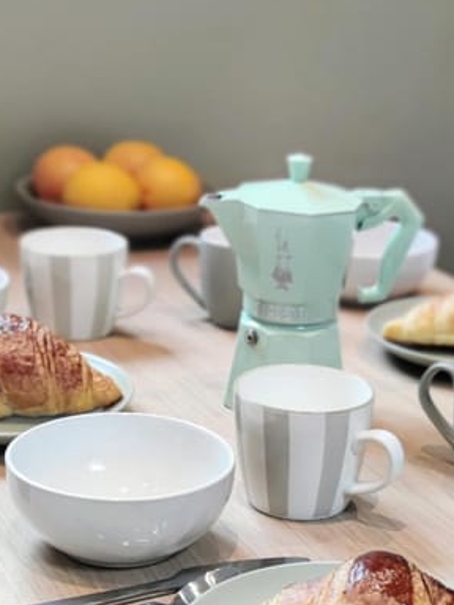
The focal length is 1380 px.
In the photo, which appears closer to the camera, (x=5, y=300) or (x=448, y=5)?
(x=5, y=300)

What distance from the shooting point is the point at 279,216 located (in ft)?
3.90

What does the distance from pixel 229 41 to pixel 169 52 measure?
3.8 inches

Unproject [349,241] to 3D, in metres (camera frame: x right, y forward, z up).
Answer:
(0.11, 1.22, 0.05)

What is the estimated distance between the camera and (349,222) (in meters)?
1.20

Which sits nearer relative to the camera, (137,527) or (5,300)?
(137,527)

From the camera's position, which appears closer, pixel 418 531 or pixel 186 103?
pixel 418 531

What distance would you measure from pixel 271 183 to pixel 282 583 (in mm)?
462

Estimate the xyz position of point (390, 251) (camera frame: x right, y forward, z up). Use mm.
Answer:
(154, 1302, 48)

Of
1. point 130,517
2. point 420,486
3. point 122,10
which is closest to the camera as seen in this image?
point 130,517

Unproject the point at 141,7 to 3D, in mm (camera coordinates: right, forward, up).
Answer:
(-122, 1983, 421)

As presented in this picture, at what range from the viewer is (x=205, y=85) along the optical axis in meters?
2.07

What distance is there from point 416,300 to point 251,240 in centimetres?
38

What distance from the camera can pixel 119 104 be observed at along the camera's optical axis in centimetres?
201

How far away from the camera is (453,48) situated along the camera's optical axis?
2247 mm

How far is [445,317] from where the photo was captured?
1.37m

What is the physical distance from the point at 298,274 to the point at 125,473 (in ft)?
0.83

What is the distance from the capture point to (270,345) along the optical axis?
1243 mm

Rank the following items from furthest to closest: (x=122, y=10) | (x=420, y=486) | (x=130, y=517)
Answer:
(x=122, y=10) > (x=420, y=486) > (x=130, y=517)

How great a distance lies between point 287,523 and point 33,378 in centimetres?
26

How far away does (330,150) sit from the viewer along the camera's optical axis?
220cm

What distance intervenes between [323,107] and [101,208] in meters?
0.54

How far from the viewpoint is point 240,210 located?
121 cm
